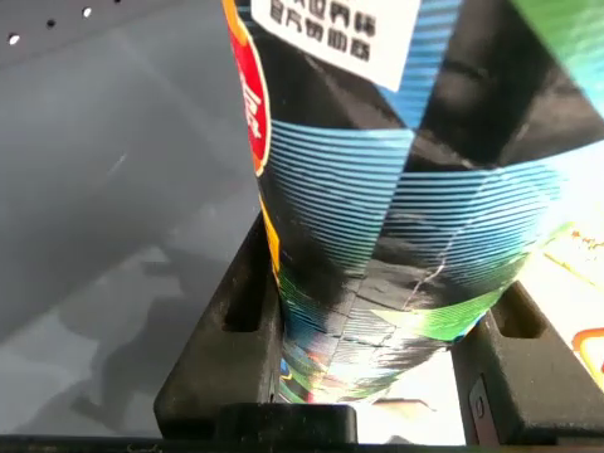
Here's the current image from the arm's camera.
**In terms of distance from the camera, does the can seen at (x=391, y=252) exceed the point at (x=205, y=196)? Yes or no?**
No.

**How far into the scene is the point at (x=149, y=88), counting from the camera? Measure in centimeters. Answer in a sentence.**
The point at (x=149, y=88) has a depth from the camera of 29.3 cm.

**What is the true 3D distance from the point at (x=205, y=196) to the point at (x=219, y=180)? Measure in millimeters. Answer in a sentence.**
The real-world distance between the point at (x=205, y=196) and the point at (x=219, y=180) is approximately 15 mm.

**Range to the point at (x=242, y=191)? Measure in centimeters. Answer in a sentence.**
The range from the camera to the point at (x=242, y=191) is 27.0 cm.

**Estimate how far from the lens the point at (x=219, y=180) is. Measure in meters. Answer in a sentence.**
In this image, the depth of the point at (x=219, y=180) is roughly 0.270 m.

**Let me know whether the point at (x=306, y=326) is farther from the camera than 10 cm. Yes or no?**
No.

